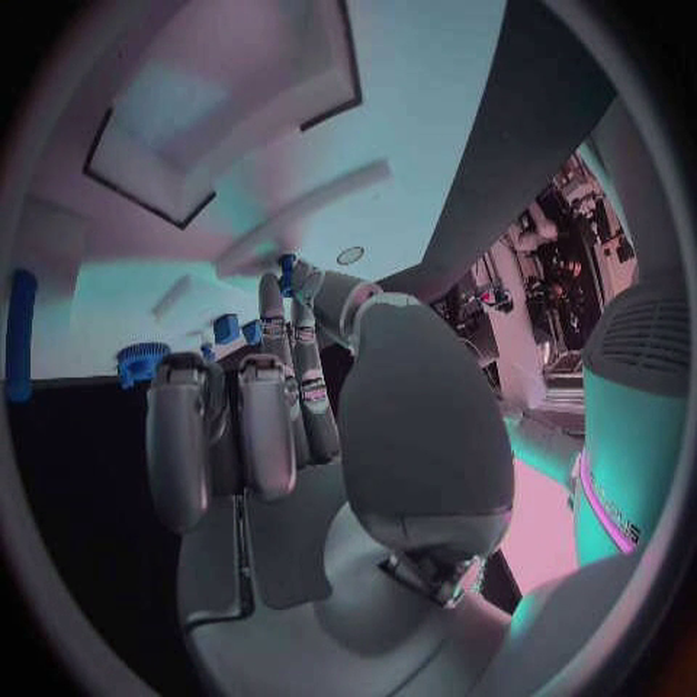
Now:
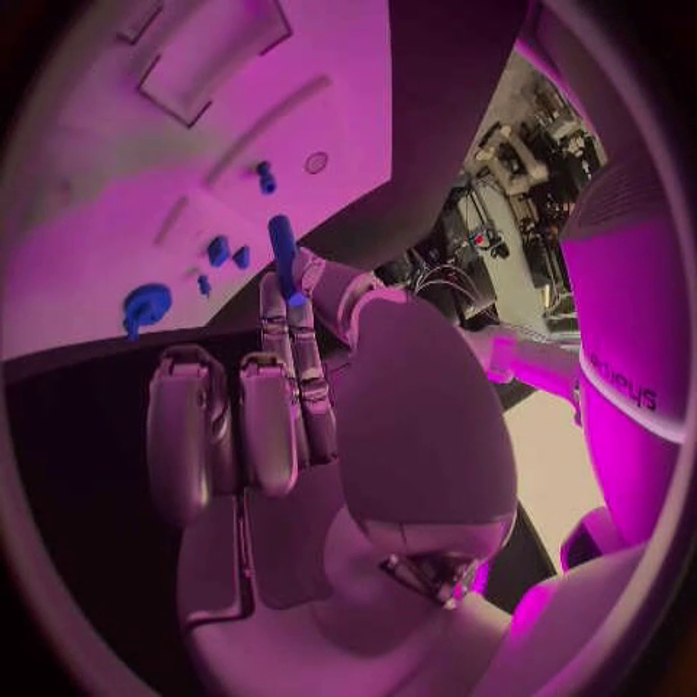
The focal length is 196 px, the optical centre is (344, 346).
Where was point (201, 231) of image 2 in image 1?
[205, 309]
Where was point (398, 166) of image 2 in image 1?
[431, 253]
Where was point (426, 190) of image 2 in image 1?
[450, 269]
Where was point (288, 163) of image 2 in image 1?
[316, 255]
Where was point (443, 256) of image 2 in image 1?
[453, 318]
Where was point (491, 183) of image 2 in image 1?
[501, 238]
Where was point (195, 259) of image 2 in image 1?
[198, 328]
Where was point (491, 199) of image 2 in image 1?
[500, 255]
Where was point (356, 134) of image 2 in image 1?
[399, 228]
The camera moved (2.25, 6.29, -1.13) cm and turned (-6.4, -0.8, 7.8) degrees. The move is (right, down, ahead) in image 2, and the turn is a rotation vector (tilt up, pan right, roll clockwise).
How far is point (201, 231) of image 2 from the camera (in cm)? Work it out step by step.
Match in image 1: (205, 309)
Lens distortion: too large to triangulate
Depth ≈ 14.1 cm
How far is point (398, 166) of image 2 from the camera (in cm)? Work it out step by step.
Match in image 1: (431, 253)
Lens distortion: too large to triangulate
Depth ≈ 21.0 cm
